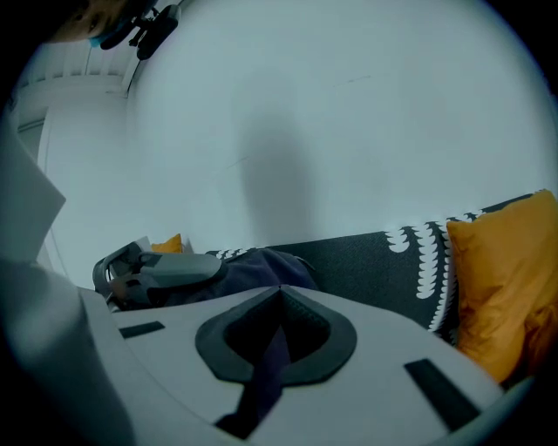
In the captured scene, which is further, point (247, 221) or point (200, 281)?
point (247, 221)

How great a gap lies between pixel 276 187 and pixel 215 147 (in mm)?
287

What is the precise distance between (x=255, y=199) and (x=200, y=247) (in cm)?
47.9

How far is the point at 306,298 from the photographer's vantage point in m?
0.083

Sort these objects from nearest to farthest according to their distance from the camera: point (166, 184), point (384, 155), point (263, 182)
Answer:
point (384, 155), point (263, 182), point (166, 184)

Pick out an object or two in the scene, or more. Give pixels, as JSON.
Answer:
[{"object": "backpack", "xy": [261, 265]}]

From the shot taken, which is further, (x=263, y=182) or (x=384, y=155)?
(x=263, y=182)

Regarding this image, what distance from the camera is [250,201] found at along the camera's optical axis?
0.423m

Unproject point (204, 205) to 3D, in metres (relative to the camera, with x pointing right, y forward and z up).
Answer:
(-0.330, 0.525, 0.075)

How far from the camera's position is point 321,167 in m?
0.306

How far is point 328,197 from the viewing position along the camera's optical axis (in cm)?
32.0

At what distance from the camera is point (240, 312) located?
2.57 inches

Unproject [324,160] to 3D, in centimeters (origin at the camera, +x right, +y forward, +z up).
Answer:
(10.9, 29.7, 15.1)

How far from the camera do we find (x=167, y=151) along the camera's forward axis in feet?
1.764

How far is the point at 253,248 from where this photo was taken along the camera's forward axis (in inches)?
18.39

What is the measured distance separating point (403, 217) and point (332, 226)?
182 millimetres

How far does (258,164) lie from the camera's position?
372 millimetres

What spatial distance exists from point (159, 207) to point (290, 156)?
3.070 feet
